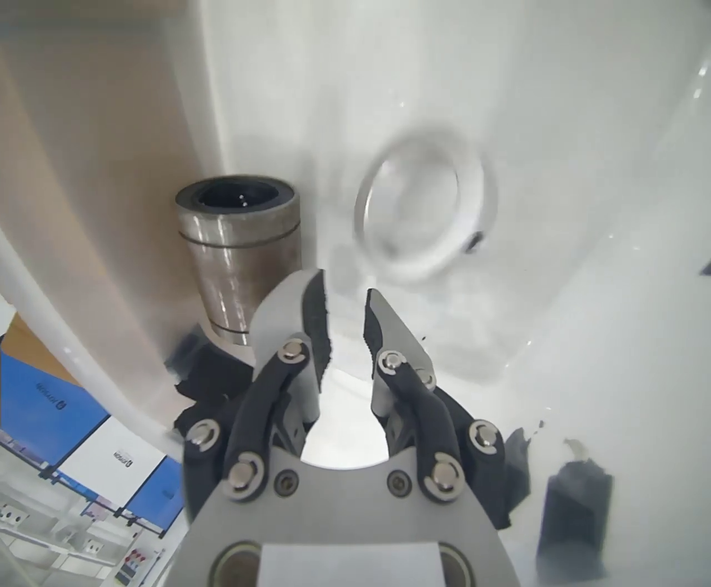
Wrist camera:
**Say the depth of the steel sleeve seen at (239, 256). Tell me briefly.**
The depth is 9.9 cm.

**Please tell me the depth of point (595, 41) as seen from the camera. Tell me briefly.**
About 6.7 cm from the camera.

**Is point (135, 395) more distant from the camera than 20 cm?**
nope

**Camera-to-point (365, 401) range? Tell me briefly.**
About 21.9 cm.

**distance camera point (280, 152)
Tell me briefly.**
I'd say 12.1 cm.

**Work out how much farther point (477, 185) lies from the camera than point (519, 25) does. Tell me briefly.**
Estimated 3.0 cm.

